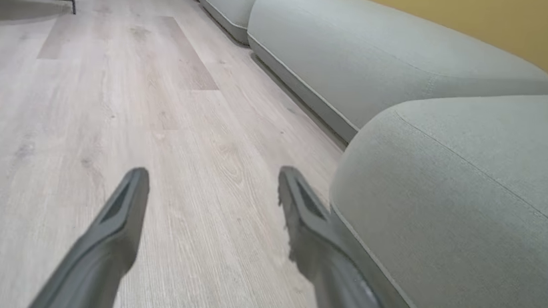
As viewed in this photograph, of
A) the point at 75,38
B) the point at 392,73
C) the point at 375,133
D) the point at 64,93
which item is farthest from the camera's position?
the point at 75,38

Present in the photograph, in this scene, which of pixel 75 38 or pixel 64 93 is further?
pixel 75 38

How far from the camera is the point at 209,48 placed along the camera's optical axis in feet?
5.579

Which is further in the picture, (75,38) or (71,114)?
(75,38)

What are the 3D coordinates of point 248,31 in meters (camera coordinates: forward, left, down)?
(1.655, 0.131, -0.636)

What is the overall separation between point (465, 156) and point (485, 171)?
0.033m

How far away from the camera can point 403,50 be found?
919mm

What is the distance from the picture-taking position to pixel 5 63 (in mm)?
1122

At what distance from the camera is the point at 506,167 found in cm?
45.4

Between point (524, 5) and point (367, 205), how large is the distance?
3.347ft

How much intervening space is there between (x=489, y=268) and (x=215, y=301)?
405 millimetres

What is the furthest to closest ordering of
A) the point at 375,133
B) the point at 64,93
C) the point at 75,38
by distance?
the point at 75,38
the point at 64,93
the point at 375,133

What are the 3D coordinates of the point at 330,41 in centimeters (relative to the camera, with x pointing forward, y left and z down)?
(110.2, -18.5, -37.3)

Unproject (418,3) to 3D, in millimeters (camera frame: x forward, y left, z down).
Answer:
(1486, -627, -658)

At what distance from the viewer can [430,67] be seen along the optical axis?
2.786ft

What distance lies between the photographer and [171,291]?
22.43 inches

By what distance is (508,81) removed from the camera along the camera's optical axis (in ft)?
3.031

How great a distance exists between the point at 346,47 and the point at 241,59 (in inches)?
28.77

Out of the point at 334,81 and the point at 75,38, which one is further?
the point at 75,38

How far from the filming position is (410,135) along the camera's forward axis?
54.1 centimetres

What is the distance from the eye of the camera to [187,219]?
2.331 feet

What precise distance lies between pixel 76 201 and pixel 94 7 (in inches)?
73.84

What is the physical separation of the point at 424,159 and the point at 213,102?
84.1 cm
